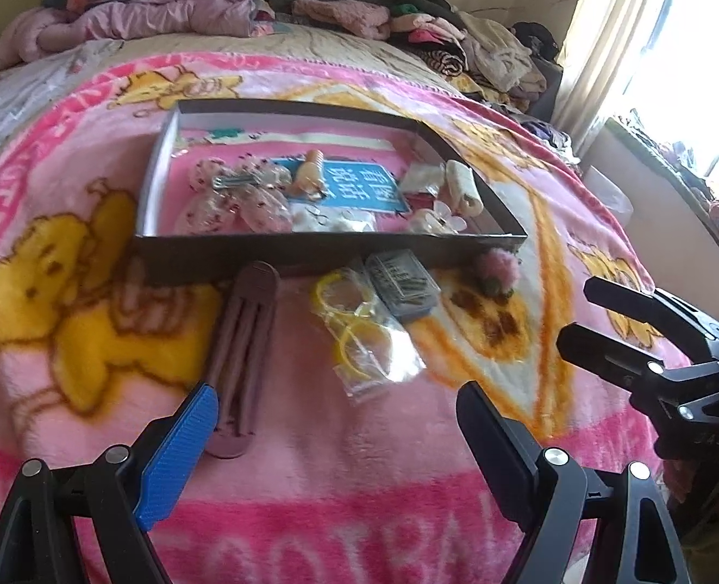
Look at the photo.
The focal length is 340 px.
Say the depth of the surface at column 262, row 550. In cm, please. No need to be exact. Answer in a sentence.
The camera sees the surface at column 262, row 550 at a depth of 11 cm.

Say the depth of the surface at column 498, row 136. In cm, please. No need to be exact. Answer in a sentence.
The camera sees the surface at column 498, row 136 at a depth of 61 cm.

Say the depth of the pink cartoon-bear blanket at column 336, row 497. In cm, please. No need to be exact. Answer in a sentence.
The camera sees the pink cartoon-bear blanket at column 336, row 497 at a depth of 14 cm.

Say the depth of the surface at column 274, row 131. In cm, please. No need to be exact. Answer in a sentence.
The camera sees the surface at column 274, row 131 at a depth of 33 cm.

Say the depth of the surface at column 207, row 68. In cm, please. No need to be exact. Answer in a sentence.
The camera sees the surface at column 207, row 68 at a depth of 46 cm.

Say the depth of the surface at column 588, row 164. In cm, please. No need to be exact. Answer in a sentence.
The camera sees the surface at column 588, row 164 at a depth of 141 cm.

